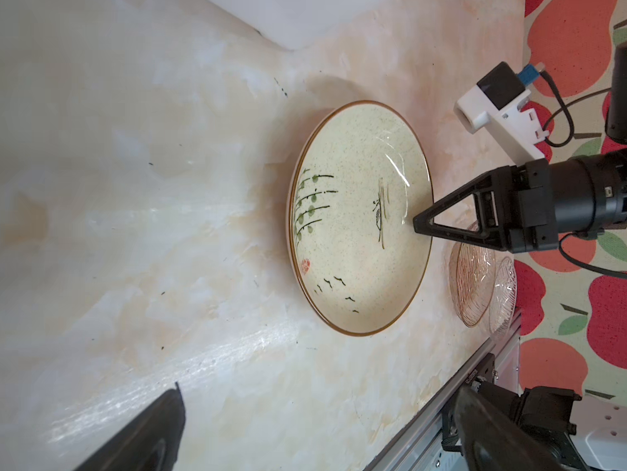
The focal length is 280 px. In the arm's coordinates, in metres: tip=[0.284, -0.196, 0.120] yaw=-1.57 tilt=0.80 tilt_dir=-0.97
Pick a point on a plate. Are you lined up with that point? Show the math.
Plate: pixel (359, 190)
Where the gripper would land if lowered vertically: (203, 321)
Offset right in the image ≈ 0.139 m
Offset up in the image ≈ 0.087 m
Image right, in the arm's axes = (cos(yaw), sin(yaw)) = (cos(-1.57), sin(-1.57)) = (0.001, -1.000)
Image up, in the arm's axes = (-sin(yaw), cos(yaw)) = (1.000, 0.001)
Move = offset right × image right + offset up × image up = 0.139 × (0.001, -1.000) + 0.087 × (1.000, 0.001) = (0.087, -0.139) m
Goal = tip + move = (0.284, -0.196) + (0.087, -0.139) = (0.371, -0.335) m
Length of the move = √(0.087² + (-0.139)²) = 0.164 m
Lined up (within 0.02 m)? 0.164 ≥ 0.02, so no
